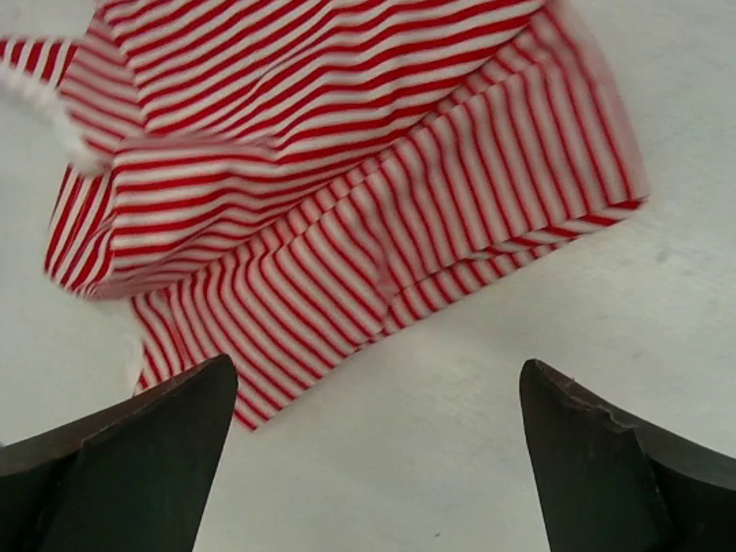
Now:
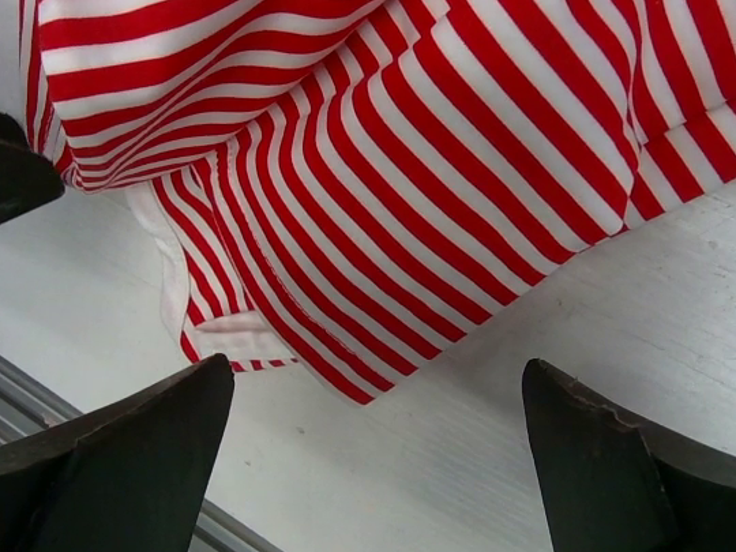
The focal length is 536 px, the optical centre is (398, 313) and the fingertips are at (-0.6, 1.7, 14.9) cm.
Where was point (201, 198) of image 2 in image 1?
[160, 310]
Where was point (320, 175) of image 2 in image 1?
[235, 301]
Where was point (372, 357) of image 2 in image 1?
[257, 400]
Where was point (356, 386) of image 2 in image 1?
[248, 418]
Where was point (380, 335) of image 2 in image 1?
[262, 386]
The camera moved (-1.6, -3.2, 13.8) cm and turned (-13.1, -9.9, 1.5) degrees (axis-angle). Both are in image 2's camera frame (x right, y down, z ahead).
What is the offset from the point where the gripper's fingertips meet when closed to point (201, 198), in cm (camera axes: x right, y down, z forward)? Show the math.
In image 1: (160, 310)
Lens distortion: small
Corrected for the turn = (160, 310) rotated by (13.1, 9.9, -1.5) degrees = (258, 194)
Shift in x = 258 − 201 = 57 px
Pixels from centre = 258 − 398 = -140 px
Depth = (focal length × move right − pixels from centre × move ahead) ÷ shift = (536 × (-1.6) − (-140) × 13.8) ÷ 57 = (-857.6 − (-1932)) ÷ 57 = 1074.4 ÷ 57 = 18.8 cm
Right of the camera = (x − centre x) × depth ÷ focal length = (201 − 398) × 18.8 ÷ 536 = -6.9 cm
Down from the camera = (y − centre y) × depth ÷ focal length = (198 − 313) × 18.8 ÷ 536 = -4.0 cm
From the fingertips = (right, down, depth) − fingertips = (-6.9, -4.0, 18.8) − (-0.6, 1.7, 14.9) = (-6.3, -5.7, 3.9) cm
If I closed now, would that point be between the fingertips? no
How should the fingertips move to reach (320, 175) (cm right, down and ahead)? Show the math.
In image 1: (235, 301)
Lens distortion: small
Corrected for the turn = (235, 301) rotated by (13.1, 9.9, -1.5) degrees = (327, 181)
Shift in x = 327 − 320 = 7 px, too small to triangulate
Depth by eye ≈ 14.6 cm
Right of the camera = (x − centre x) × depth ÷ focal length = (320 − 398) × 14.6 ÷ 536 = -2.1 cm
Down from the camera = (y − centre y) × depth ÷ focal length = (175 − 313) × 14.6 ÷ 536 = -3.8 cm
From the fingertips = (right, down, depth) − fingertips = (-2.1, -3.8, 14.6) − (-0.6, 1.7, 14.9) = (-1.5, -5.5, -0.3) cm
If I closed now, would that point be between the fingertips? no
